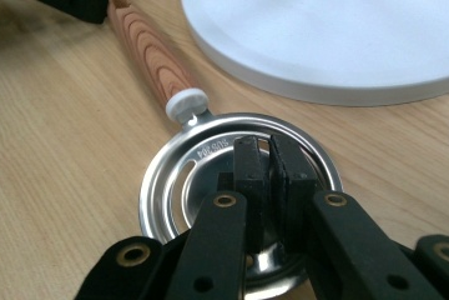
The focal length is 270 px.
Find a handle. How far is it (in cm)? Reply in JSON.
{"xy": [182, 99], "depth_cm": 11.6}
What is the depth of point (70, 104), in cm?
15.1
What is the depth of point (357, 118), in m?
0.122
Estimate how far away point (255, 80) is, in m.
0.135
